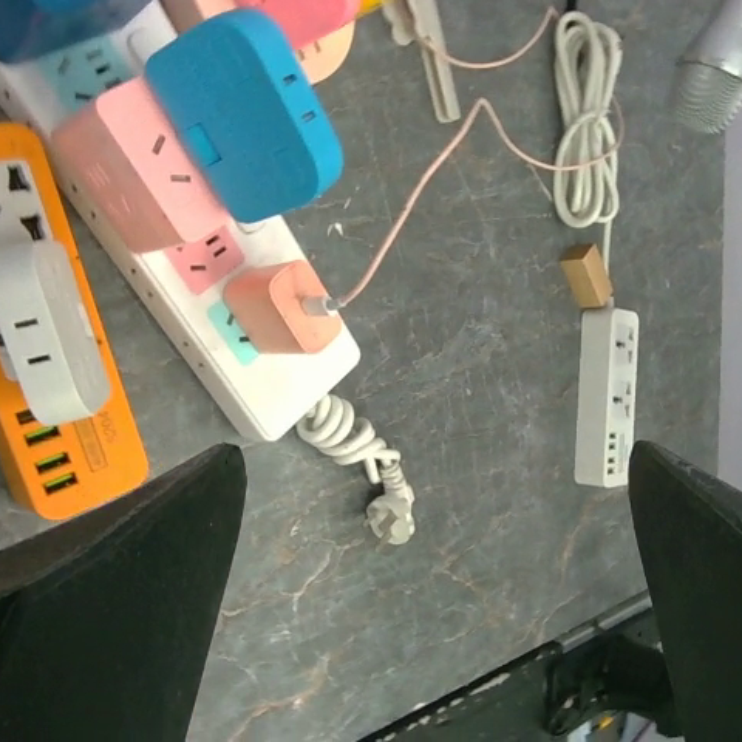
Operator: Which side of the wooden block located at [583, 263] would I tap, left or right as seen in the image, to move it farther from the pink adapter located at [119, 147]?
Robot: left
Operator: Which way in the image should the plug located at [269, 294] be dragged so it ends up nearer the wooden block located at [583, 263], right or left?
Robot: right
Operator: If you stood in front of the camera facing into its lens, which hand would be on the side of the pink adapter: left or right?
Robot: right
